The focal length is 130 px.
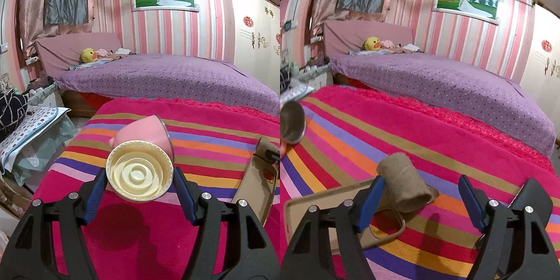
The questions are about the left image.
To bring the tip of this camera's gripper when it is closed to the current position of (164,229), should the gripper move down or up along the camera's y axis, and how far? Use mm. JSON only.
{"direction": "down", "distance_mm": 74}

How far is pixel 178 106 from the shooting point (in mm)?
306

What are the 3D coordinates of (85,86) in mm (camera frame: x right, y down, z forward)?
(-462, -454, 1004)

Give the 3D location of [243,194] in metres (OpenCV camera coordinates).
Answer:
(0.158, 0.084, 0.144)

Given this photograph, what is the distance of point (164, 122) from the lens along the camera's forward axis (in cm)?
27.5

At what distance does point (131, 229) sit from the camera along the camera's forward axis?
13.3 centimetres

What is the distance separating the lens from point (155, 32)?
201.0 cm

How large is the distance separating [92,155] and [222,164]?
0.741ft

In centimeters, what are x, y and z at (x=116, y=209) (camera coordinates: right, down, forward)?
(-3.0, 8.9, 15.3)

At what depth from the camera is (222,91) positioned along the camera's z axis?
716 mm

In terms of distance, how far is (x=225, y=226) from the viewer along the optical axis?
0.117m

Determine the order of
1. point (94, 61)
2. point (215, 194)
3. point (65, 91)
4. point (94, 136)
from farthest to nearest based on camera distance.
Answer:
point (94, 61), point (65, 91), point (94, 136), point (215, 194)

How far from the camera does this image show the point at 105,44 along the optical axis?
6.041 ft

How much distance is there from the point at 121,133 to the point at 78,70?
1.289 metres

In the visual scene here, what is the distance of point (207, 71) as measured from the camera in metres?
0.826

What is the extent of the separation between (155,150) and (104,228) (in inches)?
4.51

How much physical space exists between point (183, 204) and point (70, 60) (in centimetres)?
178.8

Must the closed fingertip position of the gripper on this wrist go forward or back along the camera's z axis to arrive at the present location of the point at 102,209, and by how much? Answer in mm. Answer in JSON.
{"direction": "forward", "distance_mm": 21}

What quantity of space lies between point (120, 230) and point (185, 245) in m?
0.079

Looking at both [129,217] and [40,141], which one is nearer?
[129,217]

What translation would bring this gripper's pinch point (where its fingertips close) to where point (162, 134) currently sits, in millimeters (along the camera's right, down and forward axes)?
(28, -39, 26)

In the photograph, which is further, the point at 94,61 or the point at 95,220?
the point at 94,61

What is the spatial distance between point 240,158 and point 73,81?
1.254 metres

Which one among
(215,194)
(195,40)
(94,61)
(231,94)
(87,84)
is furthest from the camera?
(195,40)

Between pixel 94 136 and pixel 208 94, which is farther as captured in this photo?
pixel 208 94

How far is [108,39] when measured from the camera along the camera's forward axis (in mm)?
1908

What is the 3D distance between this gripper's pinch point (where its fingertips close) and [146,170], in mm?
15
